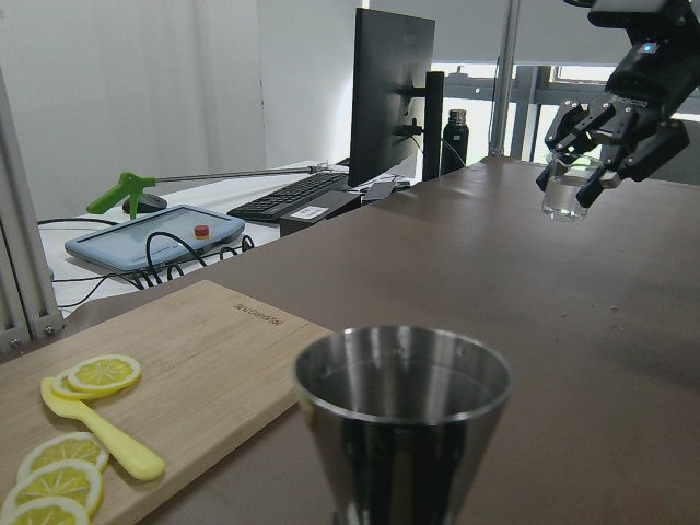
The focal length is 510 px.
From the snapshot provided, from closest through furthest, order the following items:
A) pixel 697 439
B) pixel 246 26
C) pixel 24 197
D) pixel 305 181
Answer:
pixel 697 439 < pixel 24 197 < pixel 305 181 < pixel 246 26

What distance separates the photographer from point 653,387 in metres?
0.46

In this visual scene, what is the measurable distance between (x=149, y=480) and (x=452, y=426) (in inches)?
10.63

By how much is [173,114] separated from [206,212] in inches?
66.04

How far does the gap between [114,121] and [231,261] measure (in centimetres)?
214.5

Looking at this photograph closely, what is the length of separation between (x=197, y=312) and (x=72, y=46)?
2.28 m

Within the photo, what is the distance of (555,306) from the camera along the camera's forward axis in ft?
1.98

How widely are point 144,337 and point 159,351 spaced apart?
0.110ft

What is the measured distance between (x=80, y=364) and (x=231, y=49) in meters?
2.20

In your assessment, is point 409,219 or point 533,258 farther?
point 409,219

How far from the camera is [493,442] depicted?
1.307 ft

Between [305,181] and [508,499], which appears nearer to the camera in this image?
[508,499]

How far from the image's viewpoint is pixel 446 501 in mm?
159

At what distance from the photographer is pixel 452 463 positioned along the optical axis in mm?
153

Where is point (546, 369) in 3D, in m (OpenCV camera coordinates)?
(0.189, 0.100, 0.490)

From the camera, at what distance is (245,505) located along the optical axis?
344mm

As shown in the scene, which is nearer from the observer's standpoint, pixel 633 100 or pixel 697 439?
pixel 697 439

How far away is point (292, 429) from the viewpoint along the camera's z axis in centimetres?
41.2

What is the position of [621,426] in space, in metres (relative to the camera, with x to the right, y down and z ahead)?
(0.222, 0.132, 0.416)

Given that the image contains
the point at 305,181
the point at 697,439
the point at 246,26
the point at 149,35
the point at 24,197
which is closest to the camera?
the point at 697,439

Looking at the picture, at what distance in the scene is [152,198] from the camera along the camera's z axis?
49.79 inches

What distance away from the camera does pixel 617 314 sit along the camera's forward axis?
1.928ft

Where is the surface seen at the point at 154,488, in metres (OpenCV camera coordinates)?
(-0.129, 0.147, 0.335)
